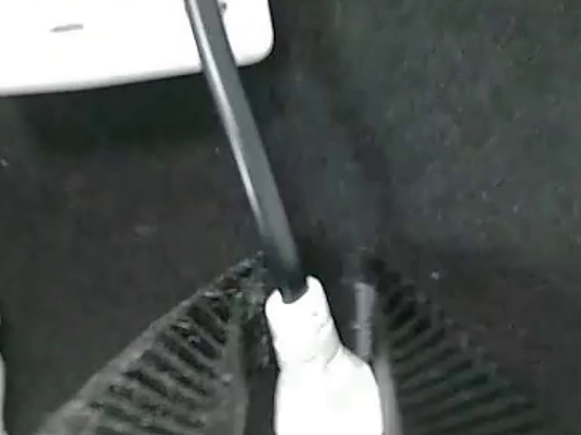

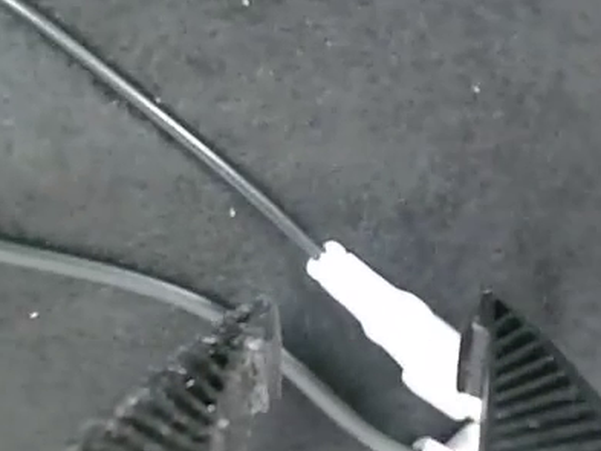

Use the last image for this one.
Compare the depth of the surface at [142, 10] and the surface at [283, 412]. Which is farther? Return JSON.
{"estimate": "surface at [283, 412]"}
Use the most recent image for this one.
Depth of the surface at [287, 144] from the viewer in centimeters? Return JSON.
{"estimate_cm": 13.0}
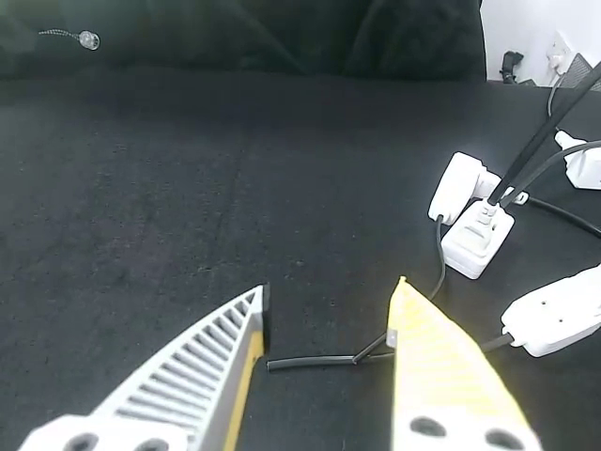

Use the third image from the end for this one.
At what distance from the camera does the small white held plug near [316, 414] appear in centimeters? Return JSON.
{"estimate_cm": 11.8}
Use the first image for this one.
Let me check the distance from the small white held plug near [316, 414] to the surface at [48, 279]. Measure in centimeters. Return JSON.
{"estimate_cm": 5.6}
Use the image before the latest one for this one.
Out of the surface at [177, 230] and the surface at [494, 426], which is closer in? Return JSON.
{"estimate": "surface at [494, 426]"}
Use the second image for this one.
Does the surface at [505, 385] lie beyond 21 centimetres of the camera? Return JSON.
{"estimate": false}
